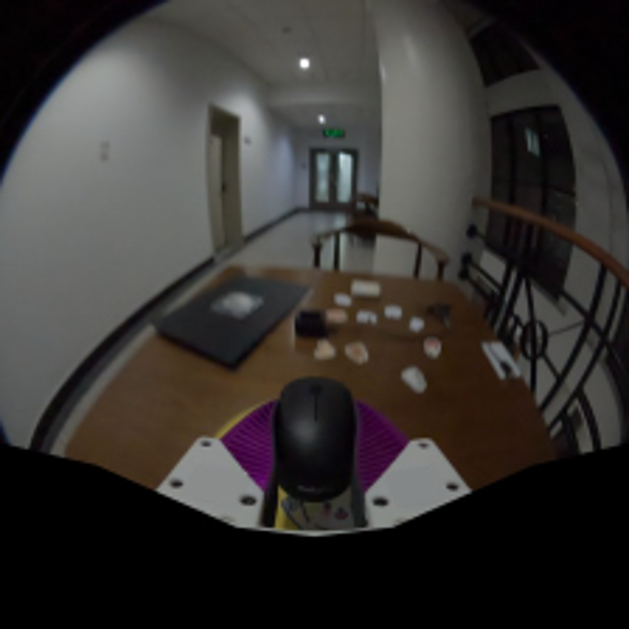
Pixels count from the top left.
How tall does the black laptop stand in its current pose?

0.016 metres

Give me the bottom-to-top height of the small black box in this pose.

0.031 metres

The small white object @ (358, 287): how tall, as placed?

0.018 metres

